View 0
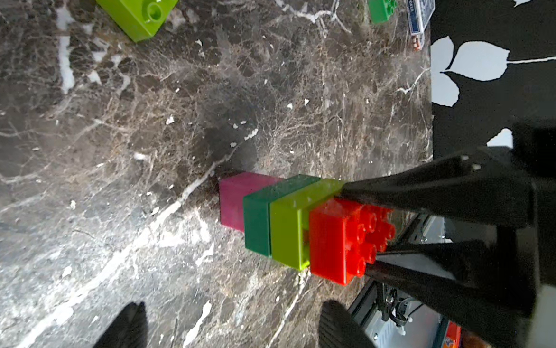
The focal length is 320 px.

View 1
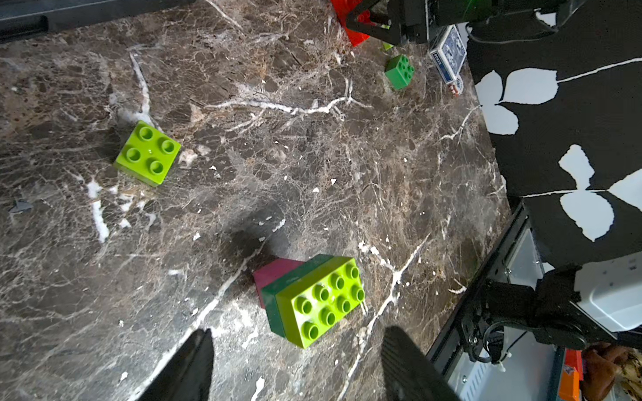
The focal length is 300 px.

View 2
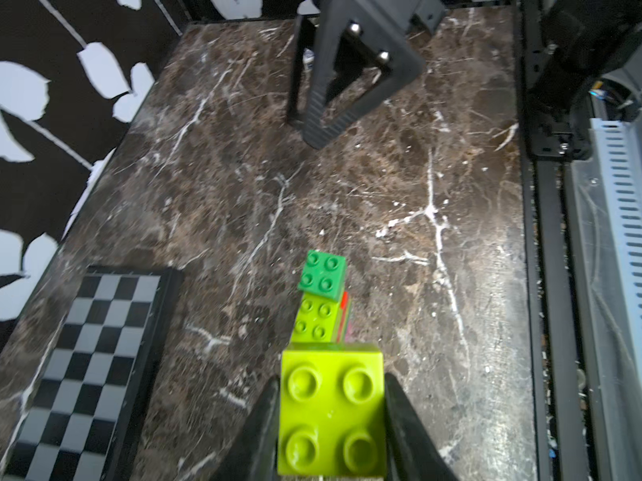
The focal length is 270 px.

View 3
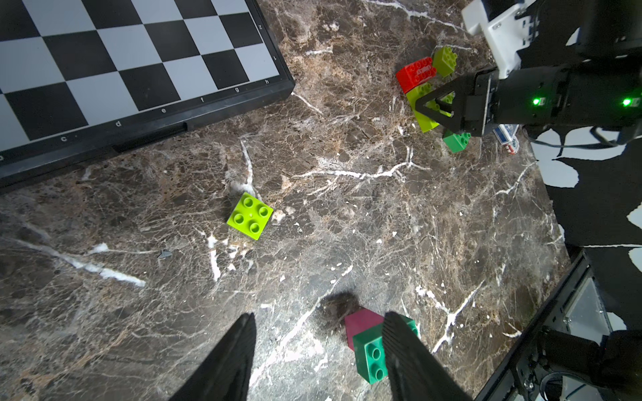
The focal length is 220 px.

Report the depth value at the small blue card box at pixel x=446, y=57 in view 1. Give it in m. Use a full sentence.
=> The scene depth at the small blue card box at pixel x=446, y=57 in view 1 is 0.511 m.
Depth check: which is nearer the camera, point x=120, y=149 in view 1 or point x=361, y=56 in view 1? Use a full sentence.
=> Measured from the camera, the closer of point x=120, y=149 in view 1 and point x=361, y=56 in view 1 is point x=120, y=149 in view 1.
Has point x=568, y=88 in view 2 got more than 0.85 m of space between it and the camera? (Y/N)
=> N
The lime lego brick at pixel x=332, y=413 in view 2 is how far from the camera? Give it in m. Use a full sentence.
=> The camera sees the lime lego brick at pixel x=332, y=413 in view 2 at a depth of 0.080 m.
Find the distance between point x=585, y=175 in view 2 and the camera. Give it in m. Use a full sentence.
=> In camera coordinates, point x=585, y=175 in view 2 has a depth of 0.338 m.
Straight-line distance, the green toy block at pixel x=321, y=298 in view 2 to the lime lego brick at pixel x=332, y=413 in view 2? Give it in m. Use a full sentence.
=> In the real scene, the green toy block at pixel x=321, y=298 in view 2 and the lime lego brick at pixel x=332, y=413 in view 2 are separated by 0.141 m, point to point.
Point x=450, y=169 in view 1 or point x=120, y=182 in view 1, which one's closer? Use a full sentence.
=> Depth-wise, of point x=120, y=182 in view 1 and point x=450, y=169 in view 1, the nearer is point x=120, y=182 in view 1.
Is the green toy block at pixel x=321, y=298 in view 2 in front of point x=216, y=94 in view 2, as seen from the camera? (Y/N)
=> Y
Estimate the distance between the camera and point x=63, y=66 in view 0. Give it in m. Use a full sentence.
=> The z-distance from the camera to point x=63, y=66 in view 0 is 0.136 m.
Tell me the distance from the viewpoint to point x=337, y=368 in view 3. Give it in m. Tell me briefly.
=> The depth of point x=337, y=368 in view 3 is 0.243 m.
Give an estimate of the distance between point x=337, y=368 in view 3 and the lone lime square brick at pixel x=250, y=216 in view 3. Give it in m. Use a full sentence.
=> Going straight from point x=337, y=368 in view 3 to the lone lime square brick at pixel x=250, y=216 in view 3 covers 0.182 m.
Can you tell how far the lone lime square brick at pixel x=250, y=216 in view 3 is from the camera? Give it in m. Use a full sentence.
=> The depth of the lone lime square brick at pixel x=250, y=216 in view 3 is 0.208 m.
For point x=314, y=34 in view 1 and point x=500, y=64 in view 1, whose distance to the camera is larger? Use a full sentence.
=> For point x=314, y=34 in view 1 versus point x=500, y=64 in view 1, the deeper object is point x=500, y=64 in view 1.
